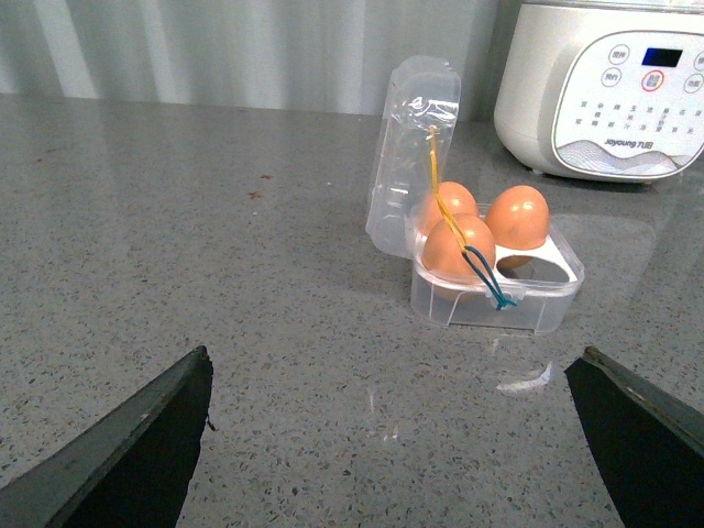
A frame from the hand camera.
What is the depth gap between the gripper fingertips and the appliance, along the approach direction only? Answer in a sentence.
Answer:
That'd be 14.2 inches.
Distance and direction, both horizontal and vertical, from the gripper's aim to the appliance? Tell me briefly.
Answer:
9.0 inches to the right and 0.1 inches up.
